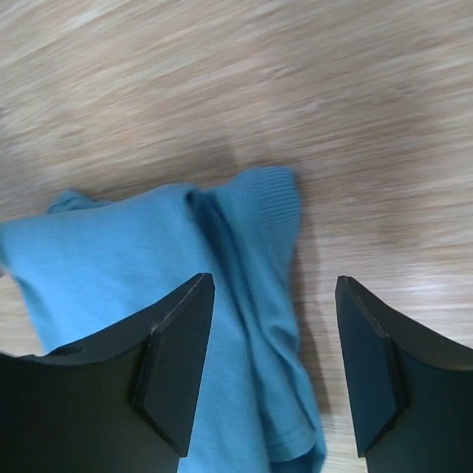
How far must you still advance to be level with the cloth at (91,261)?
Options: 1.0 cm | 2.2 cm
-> 2.2 cm
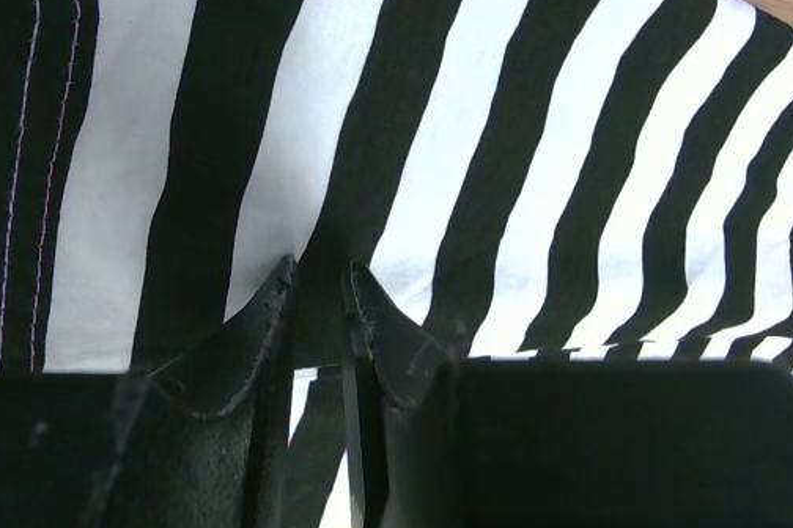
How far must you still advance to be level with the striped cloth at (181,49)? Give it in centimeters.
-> 1.3 cm
